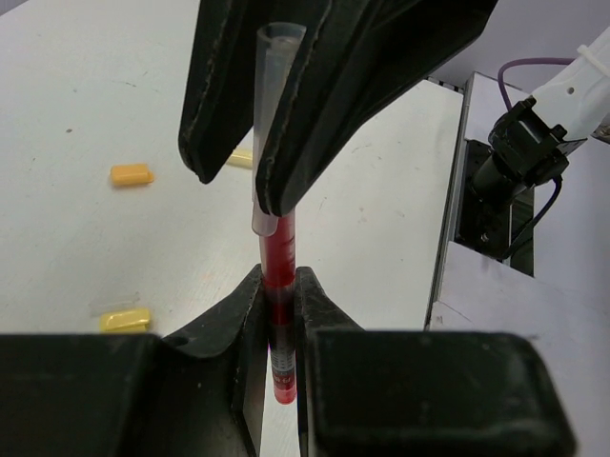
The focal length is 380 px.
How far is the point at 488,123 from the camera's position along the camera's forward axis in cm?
61.6

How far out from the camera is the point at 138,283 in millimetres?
376

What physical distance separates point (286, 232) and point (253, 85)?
4.0 cm

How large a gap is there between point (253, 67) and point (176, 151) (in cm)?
43.0

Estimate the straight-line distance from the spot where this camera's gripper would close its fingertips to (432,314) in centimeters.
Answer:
32.0

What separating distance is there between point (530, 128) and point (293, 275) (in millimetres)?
410

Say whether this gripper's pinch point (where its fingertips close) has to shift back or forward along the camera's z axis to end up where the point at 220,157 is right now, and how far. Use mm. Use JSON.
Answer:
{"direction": "back", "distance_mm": 73}

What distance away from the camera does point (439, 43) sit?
92 mm

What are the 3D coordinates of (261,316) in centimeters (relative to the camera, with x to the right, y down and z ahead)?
(-0.9, 2.1, 9.2)

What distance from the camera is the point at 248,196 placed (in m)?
0.457

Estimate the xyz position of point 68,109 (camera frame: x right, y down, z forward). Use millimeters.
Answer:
(-294, -156, 473)

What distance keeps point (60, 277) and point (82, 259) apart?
0.026 m

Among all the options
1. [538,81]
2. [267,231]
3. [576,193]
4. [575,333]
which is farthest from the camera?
[538,81]

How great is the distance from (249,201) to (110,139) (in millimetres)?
191

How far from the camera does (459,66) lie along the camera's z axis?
68.0 cm

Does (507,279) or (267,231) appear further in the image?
(507,279)

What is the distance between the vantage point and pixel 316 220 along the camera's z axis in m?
0.458

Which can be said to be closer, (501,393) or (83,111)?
(501,393)

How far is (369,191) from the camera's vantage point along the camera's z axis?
49.7cm

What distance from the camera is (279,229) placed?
101mm

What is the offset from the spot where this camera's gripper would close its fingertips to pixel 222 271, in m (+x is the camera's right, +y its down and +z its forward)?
(-0.075, 0.026, 0.250)

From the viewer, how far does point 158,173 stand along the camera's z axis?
0.449 meters

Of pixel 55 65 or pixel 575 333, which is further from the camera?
pixel 55 65

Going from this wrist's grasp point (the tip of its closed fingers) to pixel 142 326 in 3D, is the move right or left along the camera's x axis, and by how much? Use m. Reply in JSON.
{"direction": "left", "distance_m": 0.138}

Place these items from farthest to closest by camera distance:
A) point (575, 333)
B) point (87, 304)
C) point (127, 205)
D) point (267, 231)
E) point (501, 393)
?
point (575, 333) > point (127, 205) > point (87, 304) > point (267, 231) > point (501, 393)

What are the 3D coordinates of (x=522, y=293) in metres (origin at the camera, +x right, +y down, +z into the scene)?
(0.279, 0.077, 0.460)
